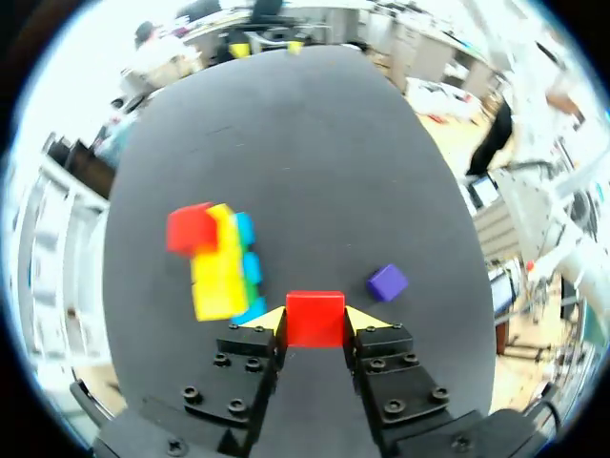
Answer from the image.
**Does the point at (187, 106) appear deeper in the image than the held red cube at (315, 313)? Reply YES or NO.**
YES

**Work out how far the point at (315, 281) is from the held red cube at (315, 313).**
12.0cm

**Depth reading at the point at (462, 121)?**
142.8cm

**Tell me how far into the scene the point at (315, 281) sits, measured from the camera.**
22.6cm

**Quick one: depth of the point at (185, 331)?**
20.2cm

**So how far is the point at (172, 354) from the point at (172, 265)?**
13.0cm

